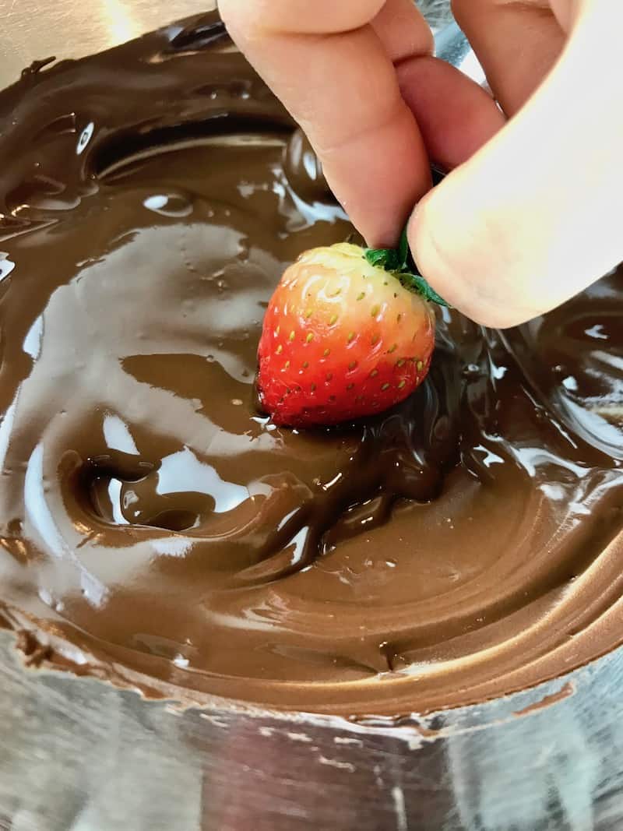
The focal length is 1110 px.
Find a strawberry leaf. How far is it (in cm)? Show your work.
Location: (403, 269)
Opposite edges: (364, 248), (448, 308)
Size in pixels = sqrt((448 - 364)^2 + (308 - 248)^2) = 103 px
True size: about 1.6 cm
Depth = focal length * true size / size in pixels = 1110 * 1.6 / 103 = 17.2 cm
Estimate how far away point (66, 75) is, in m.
0.24
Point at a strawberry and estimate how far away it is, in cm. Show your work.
Location: (344, 336)
Opposite edges: (271, 416), (407, 249)
Size in pixels = sqrt((407 - 271)^2 + (416 - 249)^2) = 215 px
True size: about 3.6 cm
Depth = focal length * true size / size in pixels = 1110 * 3.6 / 215 = 18.6 cm
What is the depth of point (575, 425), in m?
0.21
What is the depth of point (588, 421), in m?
0.21
